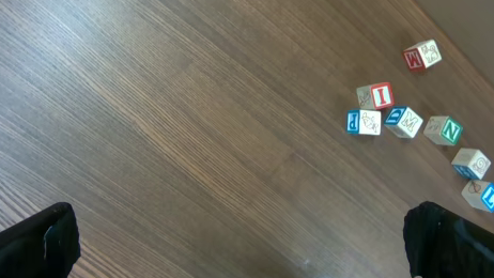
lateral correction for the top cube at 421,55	Right
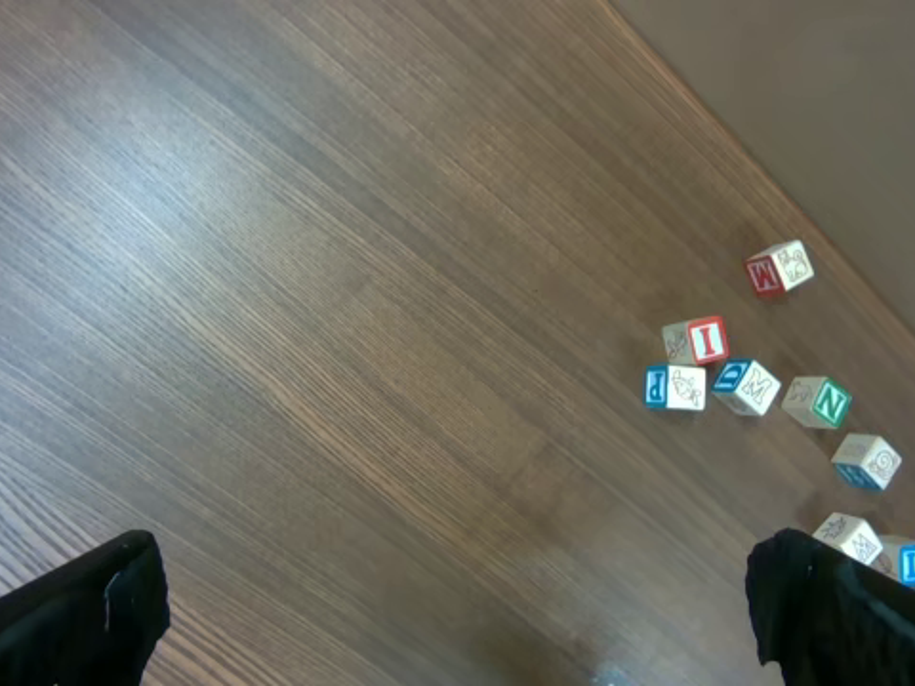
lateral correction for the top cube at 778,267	Right
